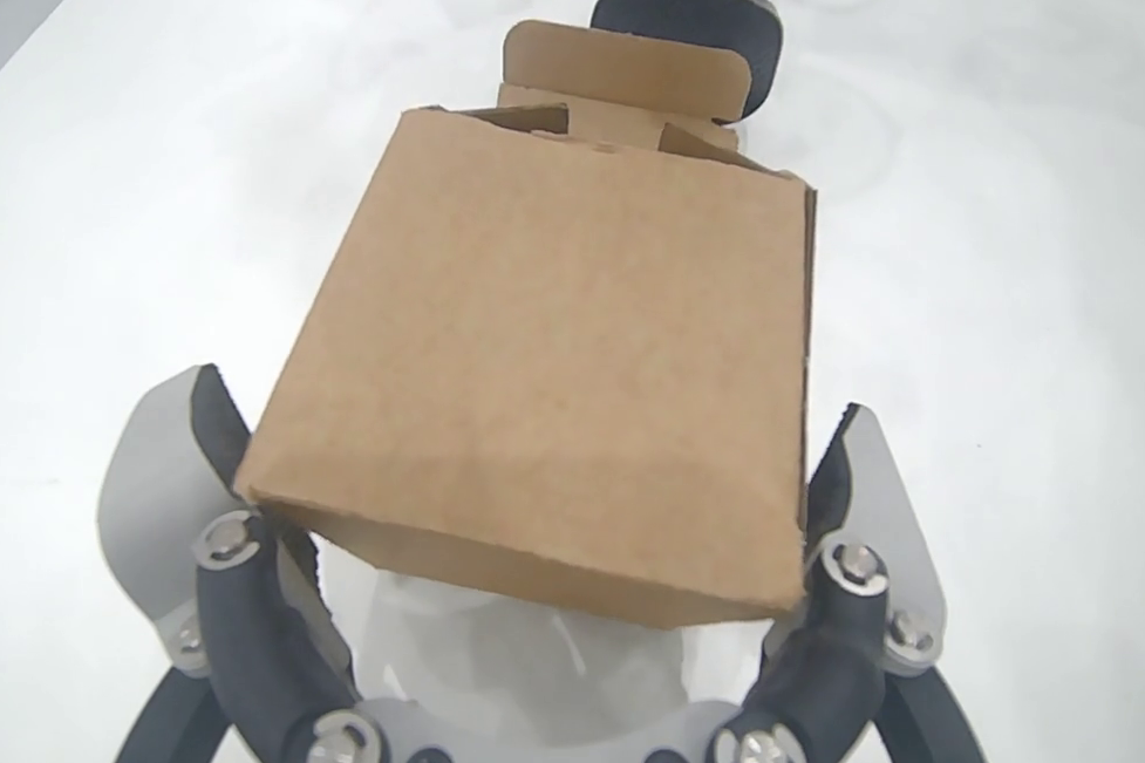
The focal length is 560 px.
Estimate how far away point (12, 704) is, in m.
0.135
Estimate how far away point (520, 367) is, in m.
0.084
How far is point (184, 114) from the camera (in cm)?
22.0
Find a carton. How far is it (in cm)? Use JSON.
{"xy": [554, 340], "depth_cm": 8.6}
